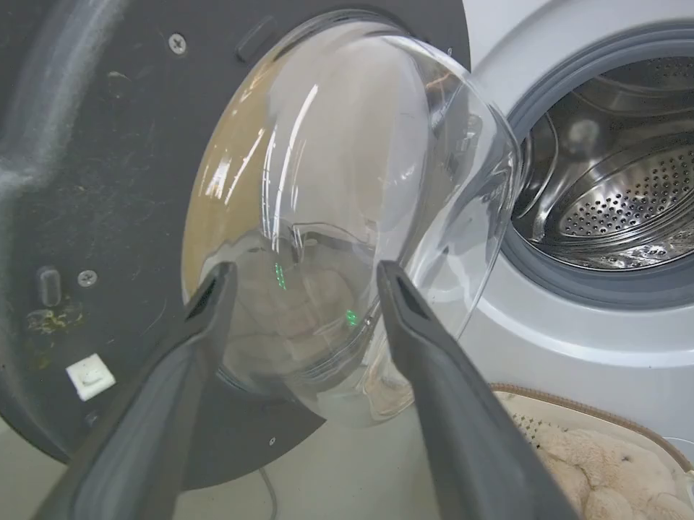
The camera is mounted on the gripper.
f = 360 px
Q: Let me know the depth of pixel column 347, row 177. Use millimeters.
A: 192
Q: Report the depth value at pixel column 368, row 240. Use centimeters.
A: 20.5
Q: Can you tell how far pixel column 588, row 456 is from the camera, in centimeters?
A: 51.0
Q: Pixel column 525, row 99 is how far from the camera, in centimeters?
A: 43.3
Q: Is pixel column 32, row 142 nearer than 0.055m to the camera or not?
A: No
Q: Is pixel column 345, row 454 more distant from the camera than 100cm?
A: No
